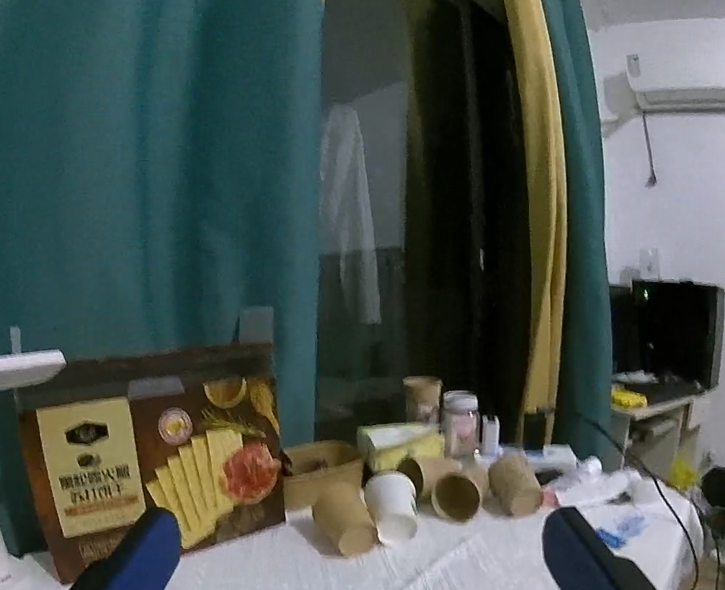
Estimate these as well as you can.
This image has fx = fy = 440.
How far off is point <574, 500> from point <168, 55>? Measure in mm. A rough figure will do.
Estimated: 918 millimetres.
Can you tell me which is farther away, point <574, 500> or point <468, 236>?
Point <468, 236> is further away.
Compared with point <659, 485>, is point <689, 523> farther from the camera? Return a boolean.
false
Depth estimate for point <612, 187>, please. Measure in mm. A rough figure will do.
Approximately 2087 millimetres.
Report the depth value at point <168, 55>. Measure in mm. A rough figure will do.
570 millimetres.
